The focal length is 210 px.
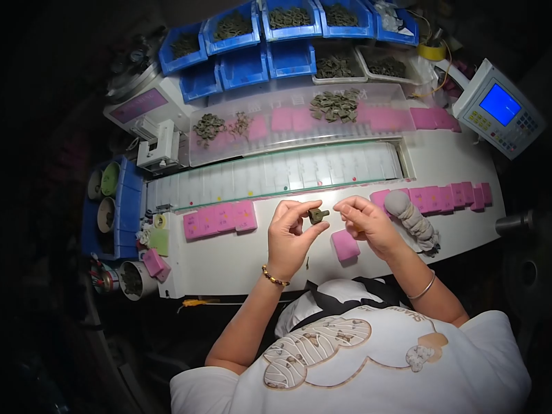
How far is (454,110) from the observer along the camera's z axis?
342mm

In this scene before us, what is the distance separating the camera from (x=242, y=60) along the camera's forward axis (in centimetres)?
57.2

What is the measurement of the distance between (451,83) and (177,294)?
120.5 centimetres

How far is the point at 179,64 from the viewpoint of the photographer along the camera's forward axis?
38.5 centimetres

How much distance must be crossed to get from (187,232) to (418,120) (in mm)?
822

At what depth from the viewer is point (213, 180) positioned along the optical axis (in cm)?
60.9

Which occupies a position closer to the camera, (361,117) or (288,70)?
(288,70)

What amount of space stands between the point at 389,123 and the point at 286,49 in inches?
15.32

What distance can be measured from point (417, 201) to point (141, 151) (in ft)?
2.752

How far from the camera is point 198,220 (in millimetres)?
572

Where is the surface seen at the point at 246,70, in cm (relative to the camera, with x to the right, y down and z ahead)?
(-10.4, -42.9, 56.2)

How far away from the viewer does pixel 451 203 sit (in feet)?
1.526

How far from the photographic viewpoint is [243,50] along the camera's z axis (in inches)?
21.97

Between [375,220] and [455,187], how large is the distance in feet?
1.423

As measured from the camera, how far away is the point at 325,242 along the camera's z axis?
0.535 meters

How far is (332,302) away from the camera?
34.0 cm

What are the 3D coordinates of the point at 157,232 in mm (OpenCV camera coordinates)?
(-365, 75, 569)

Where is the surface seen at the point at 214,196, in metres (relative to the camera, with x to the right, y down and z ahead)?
(-0.178, -0.031, 0.596)

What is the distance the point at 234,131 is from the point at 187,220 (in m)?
0.283
